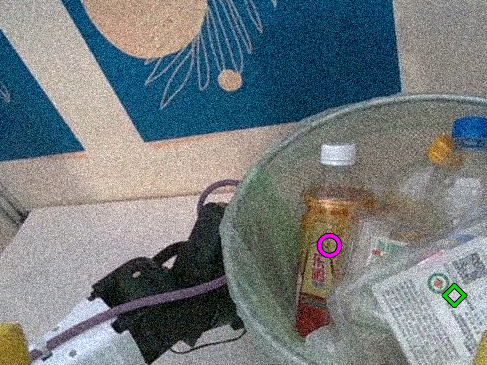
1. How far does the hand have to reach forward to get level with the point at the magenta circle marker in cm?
25.7 cm or so.
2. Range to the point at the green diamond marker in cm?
Roughly 26.9 cm from the viewpoint.
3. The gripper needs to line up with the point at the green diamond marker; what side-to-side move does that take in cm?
From here, 12.3 cm to the right.
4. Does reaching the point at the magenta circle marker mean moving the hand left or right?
From what I can see, right.
